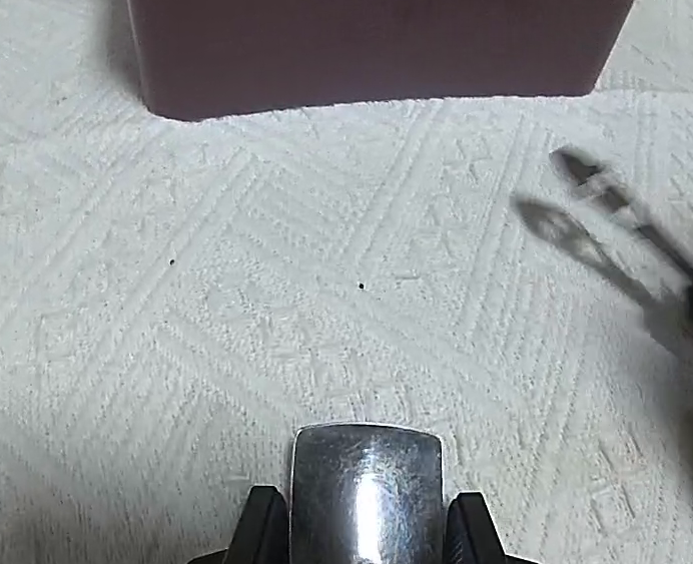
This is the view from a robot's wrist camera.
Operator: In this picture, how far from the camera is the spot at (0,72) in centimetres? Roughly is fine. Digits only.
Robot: 21
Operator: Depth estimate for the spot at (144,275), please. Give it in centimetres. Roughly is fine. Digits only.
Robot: 16
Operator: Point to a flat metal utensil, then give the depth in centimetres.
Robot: (367,521), 11 cm
